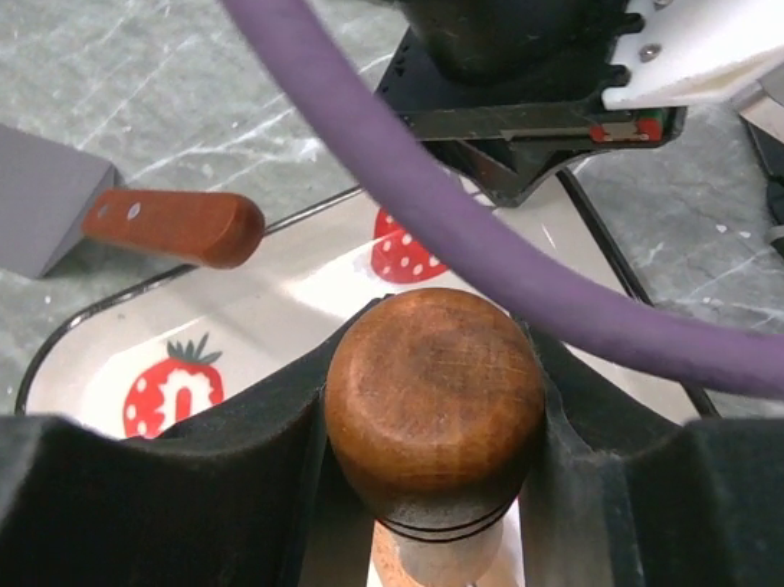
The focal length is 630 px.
Query: Trimming one side off the image so that the strawberry plate at 194,334 stays in, which side goes, the left or right?
Result: right
Query: Because of the strawberry plate at 194,334, which side of the frame is the safe lane, right or left?
Result: right
